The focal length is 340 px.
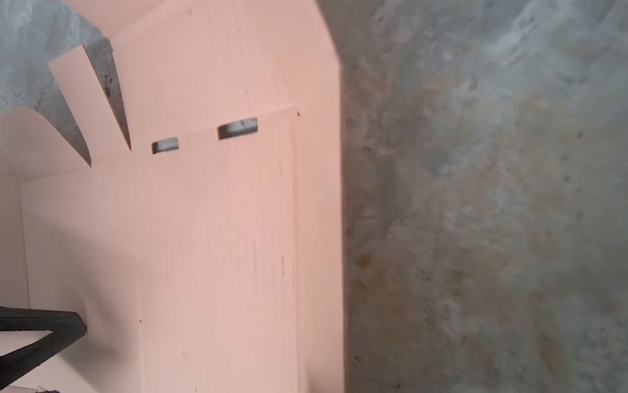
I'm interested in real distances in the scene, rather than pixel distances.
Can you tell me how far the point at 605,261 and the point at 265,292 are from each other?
91 mm

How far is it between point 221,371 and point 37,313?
127mm

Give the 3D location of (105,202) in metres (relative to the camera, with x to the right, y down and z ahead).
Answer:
(-0.107, 0.003, 0.172)

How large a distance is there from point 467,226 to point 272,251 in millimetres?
60

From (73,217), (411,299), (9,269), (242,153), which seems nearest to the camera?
(411,299)

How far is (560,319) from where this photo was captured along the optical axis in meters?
0.079

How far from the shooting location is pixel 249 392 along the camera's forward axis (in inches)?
4.63

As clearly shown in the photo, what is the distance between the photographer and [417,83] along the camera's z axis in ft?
0.320

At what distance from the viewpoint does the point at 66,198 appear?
0.196m

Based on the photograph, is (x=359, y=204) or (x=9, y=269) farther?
(x=9, y=269)

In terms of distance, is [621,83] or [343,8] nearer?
[621,83]

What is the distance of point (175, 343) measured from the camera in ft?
0.463

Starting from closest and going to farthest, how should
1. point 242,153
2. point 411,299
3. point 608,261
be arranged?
1. point 608,261
2. point 411,299
3. point 242,153

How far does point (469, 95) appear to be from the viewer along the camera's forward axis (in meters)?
0.091

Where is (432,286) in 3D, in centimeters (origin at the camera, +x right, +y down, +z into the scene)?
(3.2, 2.4, 9.3)

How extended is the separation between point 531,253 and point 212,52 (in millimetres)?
116

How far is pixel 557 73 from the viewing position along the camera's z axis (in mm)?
81

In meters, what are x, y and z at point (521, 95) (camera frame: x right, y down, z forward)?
(0.049, -0.021, 0.085)

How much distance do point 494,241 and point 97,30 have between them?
204 millimetres

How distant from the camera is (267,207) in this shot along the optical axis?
0.376ft

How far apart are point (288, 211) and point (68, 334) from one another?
16.3 centimetres

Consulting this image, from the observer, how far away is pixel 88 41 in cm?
18.7

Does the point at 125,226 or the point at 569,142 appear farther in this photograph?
the point at 125,226
